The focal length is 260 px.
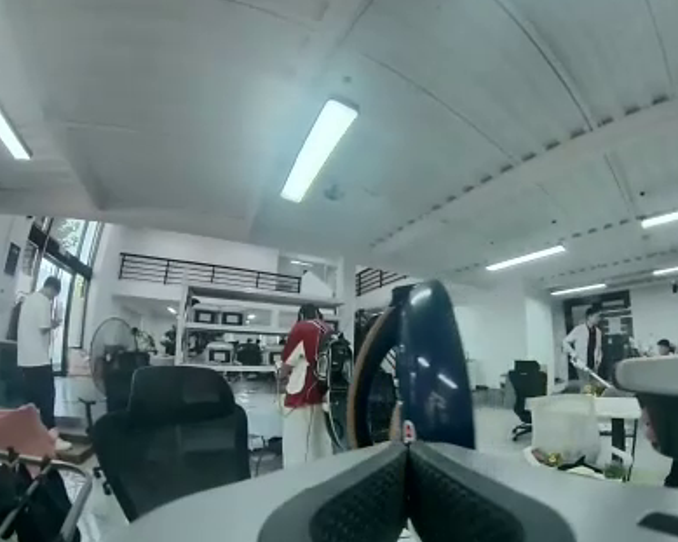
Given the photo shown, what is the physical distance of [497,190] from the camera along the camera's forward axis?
7.465 ft

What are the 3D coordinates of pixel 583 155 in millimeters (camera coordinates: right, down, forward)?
(1872, -1051, 1511)

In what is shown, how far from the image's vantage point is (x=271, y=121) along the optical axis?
197.1 centimetres

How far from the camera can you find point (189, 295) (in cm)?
304.6

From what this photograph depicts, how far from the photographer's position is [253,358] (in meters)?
2.946

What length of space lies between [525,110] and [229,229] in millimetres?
3386

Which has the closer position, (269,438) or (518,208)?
(269,438)

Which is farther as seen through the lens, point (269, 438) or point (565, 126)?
point (269, 438)

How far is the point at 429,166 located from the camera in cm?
233.1

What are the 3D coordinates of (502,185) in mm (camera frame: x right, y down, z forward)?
(1529, -895, 2215)

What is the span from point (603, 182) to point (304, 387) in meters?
3.486

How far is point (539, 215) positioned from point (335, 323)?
9.800 feet

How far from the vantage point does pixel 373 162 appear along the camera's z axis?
2387 mm

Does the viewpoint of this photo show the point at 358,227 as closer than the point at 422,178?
No

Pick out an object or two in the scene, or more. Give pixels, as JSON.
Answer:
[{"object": "lid", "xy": [422, 366]}]

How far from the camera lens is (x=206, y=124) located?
6.547 feet

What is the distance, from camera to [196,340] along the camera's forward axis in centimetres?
285.8

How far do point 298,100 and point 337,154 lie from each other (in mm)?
753
